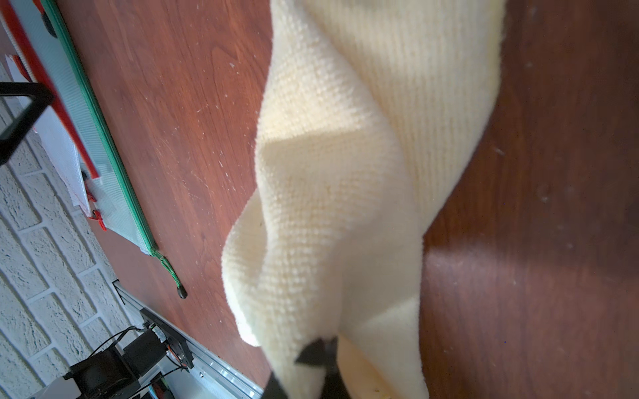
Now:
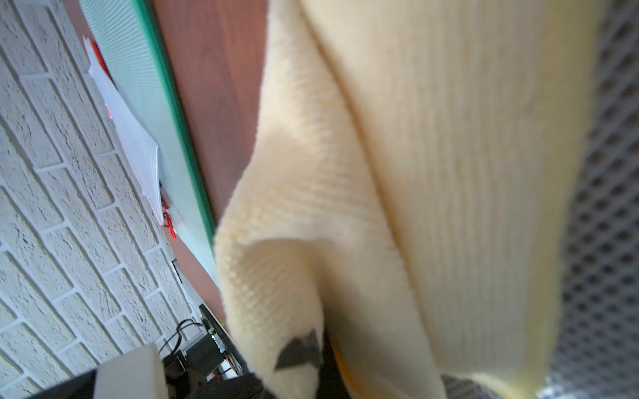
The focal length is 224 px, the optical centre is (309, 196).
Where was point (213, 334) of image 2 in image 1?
[153, 327]
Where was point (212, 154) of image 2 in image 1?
[105, 93]
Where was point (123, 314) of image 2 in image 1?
[53, 347]
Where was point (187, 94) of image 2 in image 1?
[82, 52]
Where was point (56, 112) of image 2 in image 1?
out of view
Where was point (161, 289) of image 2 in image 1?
[100, 315]
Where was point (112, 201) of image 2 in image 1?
[39, 221]
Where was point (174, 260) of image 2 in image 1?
[115, 281]
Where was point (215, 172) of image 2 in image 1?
[110, 109]
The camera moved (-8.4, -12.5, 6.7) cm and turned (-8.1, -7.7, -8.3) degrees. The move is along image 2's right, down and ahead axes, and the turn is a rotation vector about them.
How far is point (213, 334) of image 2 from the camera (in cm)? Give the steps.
Same point in image 1: (153, 327)
Lens distortion: small, but non-square pixels can throw off triangulation
Depth by eye: about 47.0 cm
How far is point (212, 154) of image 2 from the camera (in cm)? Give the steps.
Same point in image 1: (105, 93)
Lens distortion: small, but non-square pixels can throw off triangulation
Depth by eye: about 16.2 cm
